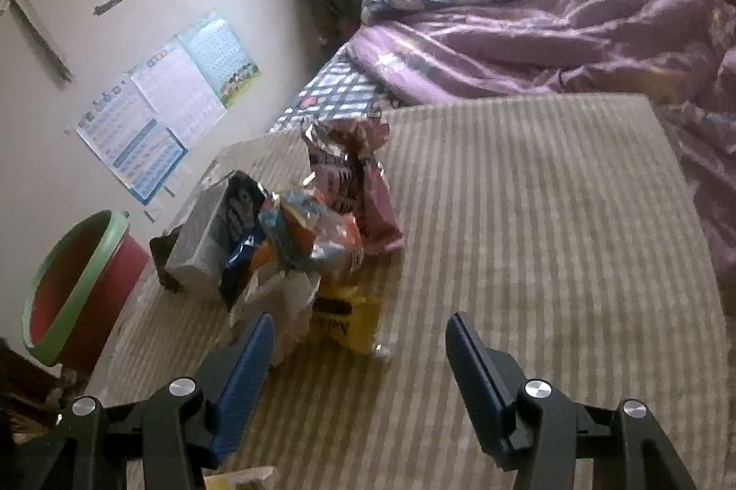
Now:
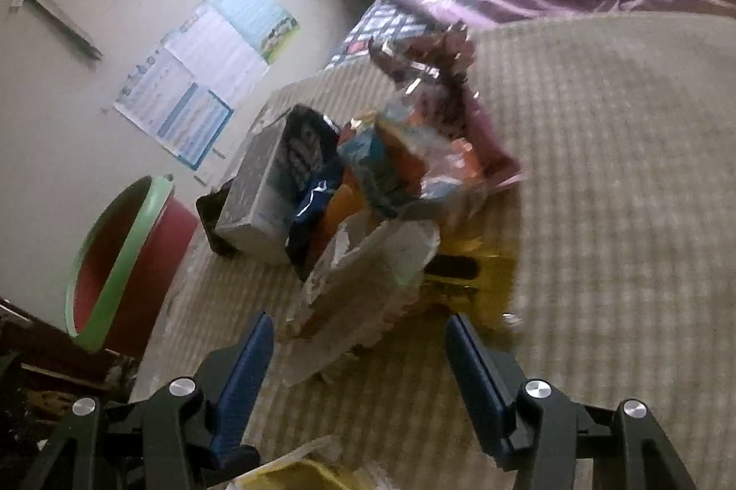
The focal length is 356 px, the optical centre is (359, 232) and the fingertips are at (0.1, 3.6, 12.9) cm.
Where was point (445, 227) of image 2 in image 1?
[330, 278]
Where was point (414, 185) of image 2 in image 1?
[305, 248]
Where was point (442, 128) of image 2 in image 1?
[345, 201]
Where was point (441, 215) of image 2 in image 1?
[327, 269]
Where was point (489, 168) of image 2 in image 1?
[377, 235]
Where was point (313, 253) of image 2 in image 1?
[238, 292]
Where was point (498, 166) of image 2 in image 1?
[384, 234]
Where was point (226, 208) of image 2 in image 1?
[175, 250]
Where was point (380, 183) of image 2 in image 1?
[284, 245]
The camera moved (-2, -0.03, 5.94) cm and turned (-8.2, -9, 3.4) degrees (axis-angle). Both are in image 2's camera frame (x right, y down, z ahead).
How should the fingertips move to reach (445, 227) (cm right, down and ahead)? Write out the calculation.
Match in image 1: (330, 278)
Lens distortion: small
With the camera's turn undone = (330, 278) rotated by (8.2, 9, -3.4) degrees = (387, 227)
Shift in x = 387 - 445 = -58 px
Pixels from centre = 387 - 359 = 28 px
Depth = (focal length * move right - pixels from centre * move ahead) / shift = (356 * (-2) - 28 * 5.94) / (-58) = (-712 - 166.32) / (-58) = -878.32 / (-58) = 15.1 cm
Right of the camera = (x - centre x) * depth / focal length = (445 - 359) * 15.1 / 356 = 3.6 cm
Down from the camera = (y - centre y) * depth / focal length = (227 - 232) * 15.1 / 356 = -0.2 cm
From the fingertips = (right, down, depth) - fingertips = (3.6, -0.2, 15.1) - (0.1, 3.6, 12.9) = (3.5, -3.8, 2.2) cm
Between the fingers? no
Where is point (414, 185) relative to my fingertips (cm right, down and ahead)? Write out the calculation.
Match in image 1: (305, 248)
Lens distortion: small
With the camera's turn undone = (305, 248) rotated by (8.2, 9, -3.4) degrees = (361, 198)
Shift in x = 361 - 414 = -53 px
Pixels from centre = 361 - 359 = 2 px
Depth = (focal length * move right - pixels from centre * move ahead) / shift = (356 * (-2) - 2 * 5.94) / (-53) = (-712 - 11.88) / (-53) = -723.88 / (-53) = 13.7 cm
Right of the camera = (x - centre x) * depth / focal length = (414 - 359) * 13.7 / 356 = 2.1 cm
Down from the camera = (y - centre y) * depth / focal length = (185 - 232) * 13.7 / 356 = -1.8 cm
From the fingertips = (right, down, depth) - fingertips = (2.1, -1.8, 13.7) - (0.1, 3.6, 12.9) = (2.0, -5.4, 0.8) cm
Between the fingers? no
